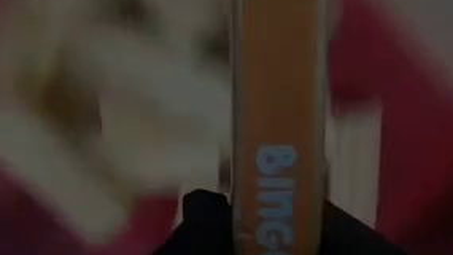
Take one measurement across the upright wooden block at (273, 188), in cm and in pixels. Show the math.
Real span ≈ 1.4 cm
Endpoints: (231, 188), (324, 189)
Span in pixels = √((324 - 231)² + (189 - 188)²) = 93 px
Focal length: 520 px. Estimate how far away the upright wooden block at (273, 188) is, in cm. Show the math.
Distance from the camera = focal length × real span / span in pixels = 520 × 1.4 / 93 = 7.8 cm
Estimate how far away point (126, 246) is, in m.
0.28
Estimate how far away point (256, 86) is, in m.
0.07
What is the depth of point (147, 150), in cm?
24.7
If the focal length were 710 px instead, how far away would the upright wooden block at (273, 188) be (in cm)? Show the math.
Distance from the camera = focal length × real span / span in pixels = 710 × 1.4 / 93 = 10.7 cm
